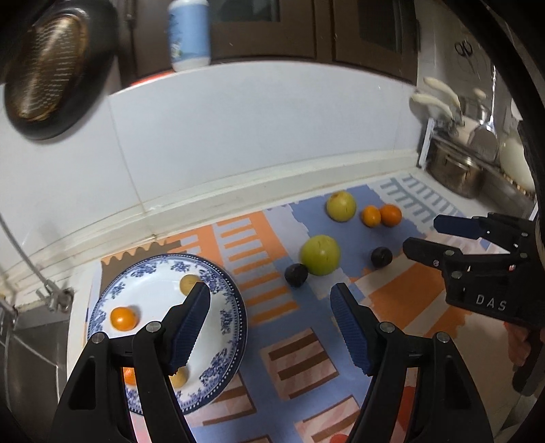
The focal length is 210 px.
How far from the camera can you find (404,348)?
0.187ft

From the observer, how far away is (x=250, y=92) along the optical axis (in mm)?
262

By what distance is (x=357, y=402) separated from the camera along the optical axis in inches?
5.36

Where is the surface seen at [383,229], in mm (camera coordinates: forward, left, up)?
(314, -188, 3)

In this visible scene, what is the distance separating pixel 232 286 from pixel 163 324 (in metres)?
0.162

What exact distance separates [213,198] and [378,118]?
39.4cm

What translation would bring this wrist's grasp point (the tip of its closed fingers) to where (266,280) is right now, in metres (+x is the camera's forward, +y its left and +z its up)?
(0.125, 0.005, -0.026)

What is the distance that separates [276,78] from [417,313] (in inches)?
15.07

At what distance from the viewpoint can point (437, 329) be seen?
0.175m

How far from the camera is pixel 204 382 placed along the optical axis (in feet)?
0.503

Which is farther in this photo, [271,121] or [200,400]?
[271,121]

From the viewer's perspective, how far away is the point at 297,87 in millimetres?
280

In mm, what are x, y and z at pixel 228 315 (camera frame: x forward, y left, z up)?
(210, 45, -90)

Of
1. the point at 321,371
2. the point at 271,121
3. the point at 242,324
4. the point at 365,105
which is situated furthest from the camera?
the point at 365,105

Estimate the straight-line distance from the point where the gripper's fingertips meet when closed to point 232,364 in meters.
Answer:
0.103

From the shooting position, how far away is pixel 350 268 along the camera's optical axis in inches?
10.30

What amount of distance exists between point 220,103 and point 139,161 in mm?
147

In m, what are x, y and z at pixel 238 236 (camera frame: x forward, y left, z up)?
(0.315, 0.048, -0.007)

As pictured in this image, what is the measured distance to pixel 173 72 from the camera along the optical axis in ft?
0.688

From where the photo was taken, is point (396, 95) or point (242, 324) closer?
point (242, 324)

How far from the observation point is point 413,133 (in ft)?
1.462

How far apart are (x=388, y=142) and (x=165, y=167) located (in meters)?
0.502

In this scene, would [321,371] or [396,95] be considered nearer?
[321,371]

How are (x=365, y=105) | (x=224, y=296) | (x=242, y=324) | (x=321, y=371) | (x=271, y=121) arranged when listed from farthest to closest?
(x=365, y=105) → (x=271, y=121) → (x=224, y=296) → (x=242, y=324) → (x=321, y=371)

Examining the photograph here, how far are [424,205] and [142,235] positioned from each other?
0.560 metres

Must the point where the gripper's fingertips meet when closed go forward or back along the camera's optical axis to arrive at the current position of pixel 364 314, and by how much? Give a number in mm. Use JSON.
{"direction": "back", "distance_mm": 49}

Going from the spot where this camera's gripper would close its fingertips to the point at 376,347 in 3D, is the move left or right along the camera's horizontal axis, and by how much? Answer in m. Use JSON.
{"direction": "right", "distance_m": 0.040}
